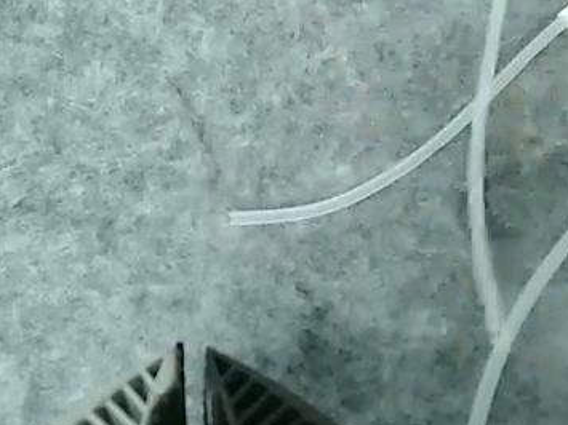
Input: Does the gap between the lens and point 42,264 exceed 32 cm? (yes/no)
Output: no
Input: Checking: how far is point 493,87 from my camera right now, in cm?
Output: I'd estimate 18.1 cm.
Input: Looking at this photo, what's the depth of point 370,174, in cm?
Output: Maybe 17.7 cm.
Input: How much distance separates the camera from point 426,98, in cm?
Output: Its depth is about 18.2 cm.
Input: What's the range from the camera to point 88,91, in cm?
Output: 18.8 cm or so.
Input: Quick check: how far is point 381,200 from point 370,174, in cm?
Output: Roughly 0.7 cm in a straight line.
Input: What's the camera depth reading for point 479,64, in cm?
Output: 18.4 cm from the camera.
